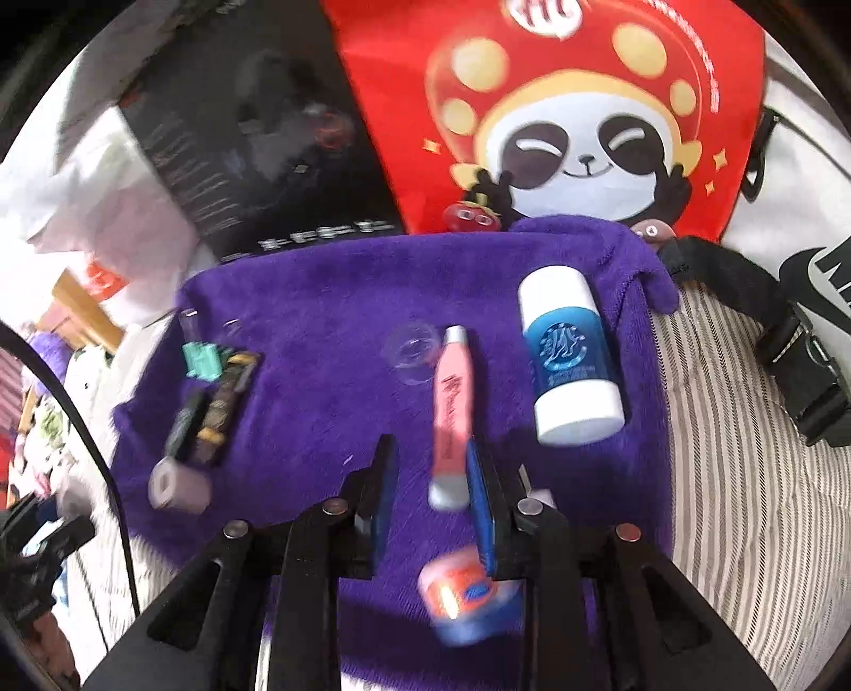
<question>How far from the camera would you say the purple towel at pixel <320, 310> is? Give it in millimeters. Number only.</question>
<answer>207</answer>
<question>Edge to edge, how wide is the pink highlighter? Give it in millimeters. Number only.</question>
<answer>16</answer>
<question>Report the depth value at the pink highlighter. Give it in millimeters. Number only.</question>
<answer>149</answer>
